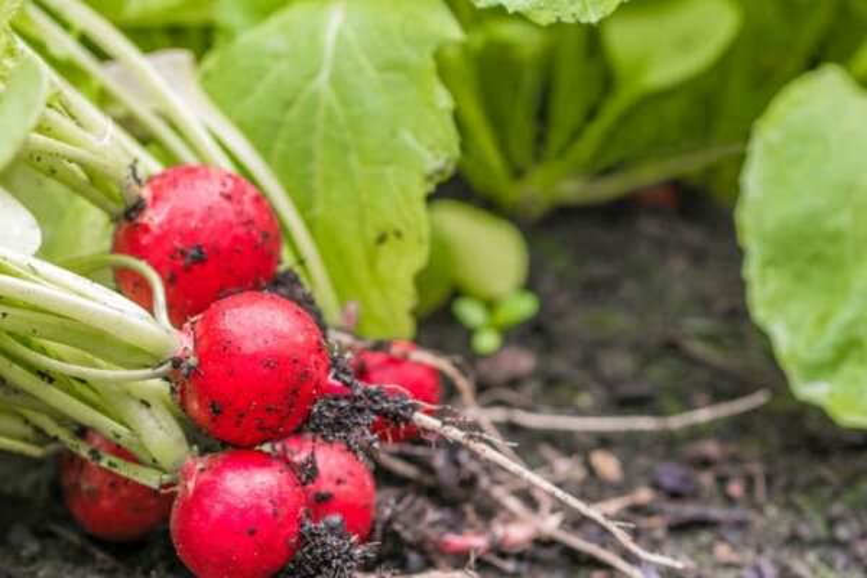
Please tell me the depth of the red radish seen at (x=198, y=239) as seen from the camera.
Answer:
~0.327 metres.
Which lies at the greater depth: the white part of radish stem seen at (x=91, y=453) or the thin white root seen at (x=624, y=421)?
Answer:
The thin white root.
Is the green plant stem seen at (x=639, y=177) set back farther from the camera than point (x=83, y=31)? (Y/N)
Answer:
Y.
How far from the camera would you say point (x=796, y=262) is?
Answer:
~0.383 metres.
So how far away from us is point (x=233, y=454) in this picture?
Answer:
~0.311 metres.
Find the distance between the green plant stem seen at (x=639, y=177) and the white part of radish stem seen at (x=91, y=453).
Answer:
~0.192 metres.
